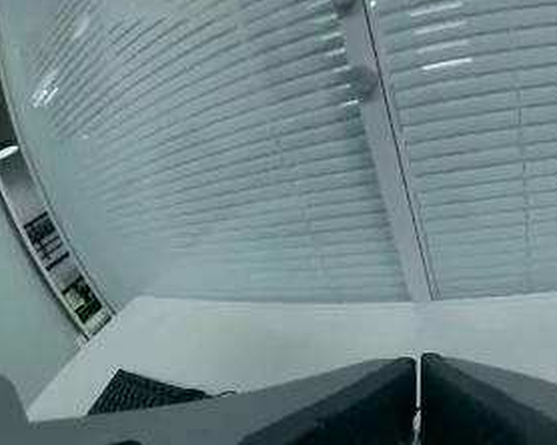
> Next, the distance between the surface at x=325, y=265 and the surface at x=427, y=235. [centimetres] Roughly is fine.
20 cm
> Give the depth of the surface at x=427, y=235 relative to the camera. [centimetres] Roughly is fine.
40 cm
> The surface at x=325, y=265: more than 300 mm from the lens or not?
yes
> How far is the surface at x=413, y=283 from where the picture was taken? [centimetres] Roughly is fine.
44 cm
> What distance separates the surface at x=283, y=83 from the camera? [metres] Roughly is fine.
0.42 m
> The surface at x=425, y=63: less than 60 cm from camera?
yes
